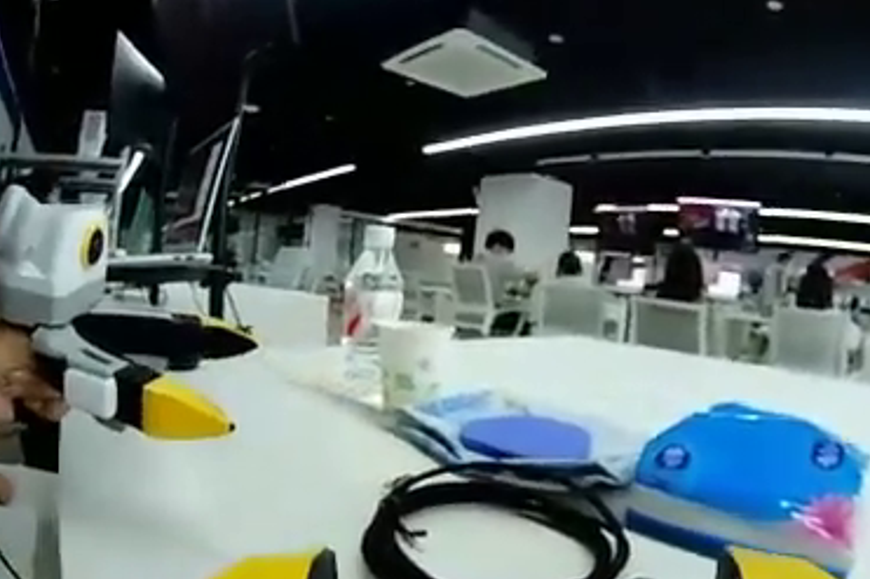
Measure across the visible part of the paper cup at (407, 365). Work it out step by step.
Real span ≈ 5.8 cm
Edge pixels: (383, 365), (444, 365)
Span in pixels = 444 − 383 = 61 px
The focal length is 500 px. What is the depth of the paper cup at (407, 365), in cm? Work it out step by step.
Depth = focal length × real span / span in pixels = 500 × 5.8 / 61 = 47.5 cm
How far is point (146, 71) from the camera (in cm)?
113.4
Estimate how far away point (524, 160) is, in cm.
472.2
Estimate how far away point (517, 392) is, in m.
0.61
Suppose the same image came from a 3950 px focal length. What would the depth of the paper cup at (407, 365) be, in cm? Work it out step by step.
Depth = focal length × real span / span in pixels = 3950 × 5.8 / 61 = 375.6 cm
